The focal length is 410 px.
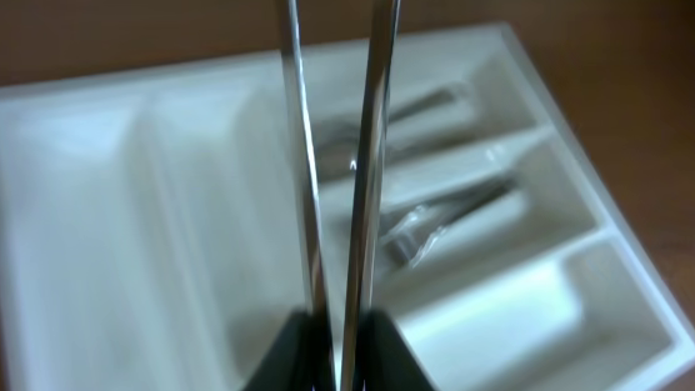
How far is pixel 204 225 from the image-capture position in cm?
30.2

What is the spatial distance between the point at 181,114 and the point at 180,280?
120 mm

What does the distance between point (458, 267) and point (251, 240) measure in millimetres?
172

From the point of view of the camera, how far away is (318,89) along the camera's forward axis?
335 mm

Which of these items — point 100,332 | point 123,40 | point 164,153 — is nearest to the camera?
point 100,332

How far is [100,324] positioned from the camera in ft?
0.856

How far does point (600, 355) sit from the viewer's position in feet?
1.121

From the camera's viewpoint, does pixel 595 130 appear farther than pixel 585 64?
No

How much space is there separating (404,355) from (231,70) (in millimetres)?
278

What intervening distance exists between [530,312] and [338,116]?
0.237m

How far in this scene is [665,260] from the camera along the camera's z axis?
0.410m

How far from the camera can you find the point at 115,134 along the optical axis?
284mm

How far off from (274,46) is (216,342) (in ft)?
0.875

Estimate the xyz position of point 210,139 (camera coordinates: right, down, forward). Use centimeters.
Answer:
(-11.1, -4.6, 32.6)

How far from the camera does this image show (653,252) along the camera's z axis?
40.9 centimetres

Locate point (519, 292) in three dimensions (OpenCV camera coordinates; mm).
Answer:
(148, 84, 352)

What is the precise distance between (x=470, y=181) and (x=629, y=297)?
0.531 feet

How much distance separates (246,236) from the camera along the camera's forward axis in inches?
12.11

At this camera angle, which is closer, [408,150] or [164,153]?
[164,153]

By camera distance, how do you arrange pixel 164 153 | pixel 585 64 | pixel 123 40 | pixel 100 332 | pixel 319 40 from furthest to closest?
pixel 585 64 → pixel 319 40 → pixel 123 40 → pixel 164 153 → pixel 100 332

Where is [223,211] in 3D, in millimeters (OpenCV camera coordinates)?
(-95, 12, 310)

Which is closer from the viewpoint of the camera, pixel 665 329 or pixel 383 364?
pixel 383 364

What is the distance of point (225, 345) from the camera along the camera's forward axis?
0.905ft
